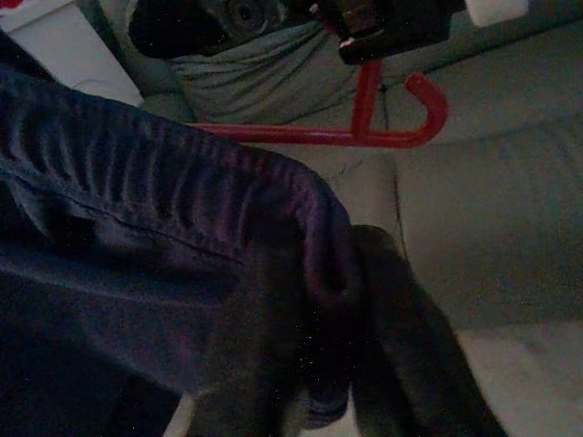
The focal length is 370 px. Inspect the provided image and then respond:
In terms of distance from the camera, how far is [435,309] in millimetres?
65

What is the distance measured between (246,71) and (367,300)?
876mm

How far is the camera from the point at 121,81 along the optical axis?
0.955 m

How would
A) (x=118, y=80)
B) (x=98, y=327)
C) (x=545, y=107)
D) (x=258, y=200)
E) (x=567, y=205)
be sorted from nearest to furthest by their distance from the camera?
(x=258, y=200) → (x=98, y=327) → (x=567, y=205) → (x=545, y=107) → (x=118, y=80)

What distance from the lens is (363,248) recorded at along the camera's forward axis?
0.249ft

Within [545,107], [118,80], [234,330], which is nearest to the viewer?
[234,330]

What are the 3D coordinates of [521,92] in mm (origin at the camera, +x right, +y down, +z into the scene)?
(377, -206, 605)

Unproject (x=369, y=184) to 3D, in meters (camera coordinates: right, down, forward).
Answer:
(0.122, -0.053, 0.597)

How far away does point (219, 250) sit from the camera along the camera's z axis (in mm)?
104

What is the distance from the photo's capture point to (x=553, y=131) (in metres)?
0.541

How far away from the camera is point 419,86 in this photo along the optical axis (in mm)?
148

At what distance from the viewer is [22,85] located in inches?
4.07

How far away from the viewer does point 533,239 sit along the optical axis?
1.551 feet

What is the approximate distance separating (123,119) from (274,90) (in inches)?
31.86

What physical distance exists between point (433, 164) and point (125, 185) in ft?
1.775

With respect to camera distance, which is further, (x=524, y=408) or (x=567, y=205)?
(x=524, y=408)

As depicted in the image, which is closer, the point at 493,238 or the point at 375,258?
the point at 375,258

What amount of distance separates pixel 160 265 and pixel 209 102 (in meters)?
0.849

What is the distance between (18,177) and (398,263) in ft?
0.360

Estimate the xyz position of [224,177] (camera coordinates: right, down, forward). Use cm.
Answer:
(-1.9, -1.1, 10.1)

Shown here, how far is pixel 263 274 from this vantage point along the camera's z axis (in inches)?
2.60

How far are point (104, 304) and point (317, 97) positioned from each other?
81.0 cm

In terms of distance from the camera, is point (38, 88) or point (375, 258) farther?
point (38, 88)
